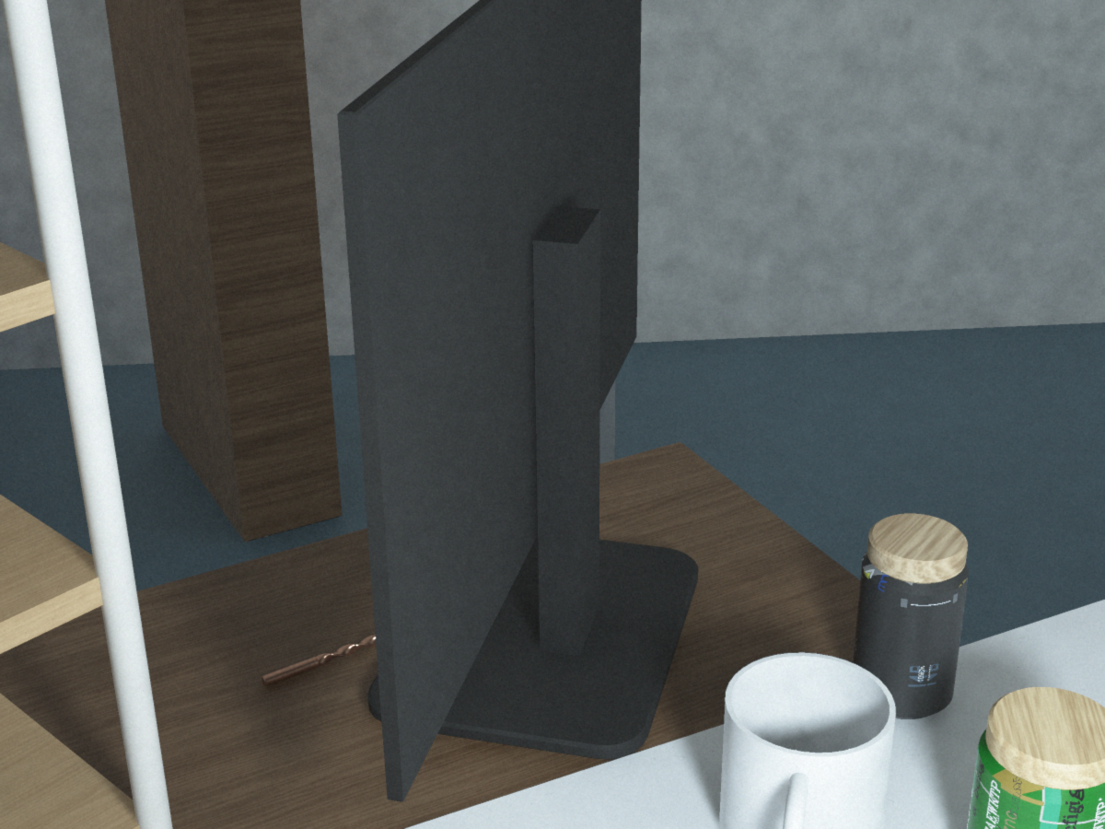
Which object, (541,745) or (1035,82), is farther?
(1035,82)

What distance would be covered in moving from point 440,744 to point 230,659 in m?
0.161

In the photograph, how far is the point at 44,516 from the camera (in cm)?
280.1

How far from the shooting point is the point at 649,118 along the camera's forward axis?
3.187m

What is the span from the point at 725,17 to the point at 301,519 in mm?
1252

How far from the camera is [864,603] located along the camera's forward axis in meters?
0.940

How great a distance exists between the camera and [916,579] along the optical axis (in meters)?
0.909

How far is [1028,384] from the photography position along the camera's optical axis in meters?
3.213

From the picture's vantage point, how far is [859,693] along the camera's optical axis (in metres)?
0.870

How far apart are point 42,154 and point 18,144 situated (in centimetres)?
258.3

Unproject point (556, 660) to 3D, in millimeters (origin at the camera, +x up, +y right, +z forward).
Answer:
(-151, 3, 996)

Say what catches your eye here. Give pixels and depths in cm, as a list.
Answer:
- jar (913, 611): 91.6 cm
- monitor (503, 385): 85.9 cm

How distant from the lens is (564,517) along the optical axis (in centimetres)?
95.7

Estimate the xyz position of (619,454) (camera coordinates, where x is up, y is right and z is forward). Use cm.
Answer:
(-7.3, 12.2, 297.6)

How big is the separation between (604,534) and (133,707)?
413 millimetres

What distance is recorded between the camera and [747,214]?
329.5 centimetres

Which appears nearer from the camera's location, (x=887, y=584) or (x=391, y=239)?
(x=391, y=239)

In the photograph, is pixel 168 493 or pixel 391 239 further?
pixel 168 493
